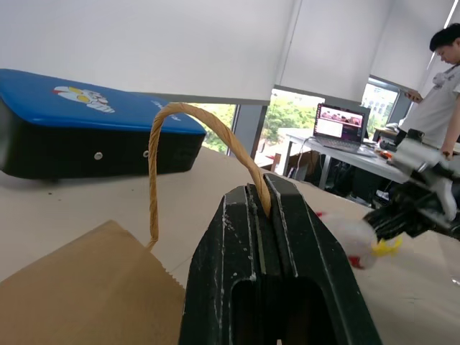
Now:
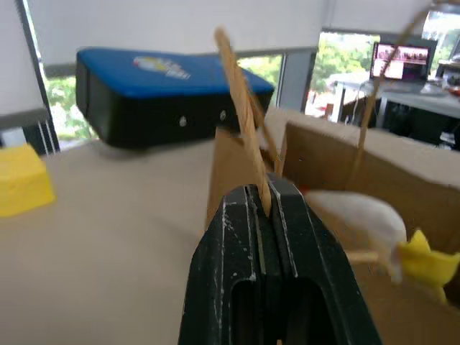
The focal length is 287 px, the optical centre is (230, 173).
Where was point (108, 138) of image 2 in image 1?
[5, 165]
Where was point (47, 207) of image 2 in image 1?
out of view
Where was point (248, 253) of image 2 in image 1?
on the gripper
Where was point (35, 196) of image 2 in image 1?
out of view
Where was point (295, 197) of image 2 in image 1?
on the gripper
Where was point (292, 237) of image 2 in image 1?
on the gripper
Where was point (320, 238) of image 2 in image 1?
on the gripper
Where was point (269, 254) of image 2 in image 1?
on the gripper
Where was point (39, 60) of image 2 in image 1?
out of view
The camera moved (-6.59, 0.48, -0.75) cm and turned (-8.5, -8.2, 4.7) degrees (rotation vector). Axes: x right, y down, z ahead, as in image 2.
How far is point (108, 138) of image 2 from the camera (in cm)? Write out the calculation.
Same point in image 1: (5, 165)
Lens distortion: small
With the camera's turn undone = (5, 165) rotated by (8.5, 8.2, -4.7) degrees = (62, 140)
Parallax in x = 62 - 108 = -46 px
Pixels from centre = 62 - 230 = -168 px
Depth = (focal length * move right - pixels from centre * move ahead) / parallax = (287 * (-6.59) - (-168) * (-0.75)) / (-46) = (-1891.33 - 126) / (-46) = -2017.33 / (-46) = 43.9 cm
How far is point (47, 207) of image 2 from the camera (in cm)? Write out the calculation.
Same point in image 1: out of view, so can't triangulate
Depth ≈ 34.5 cm
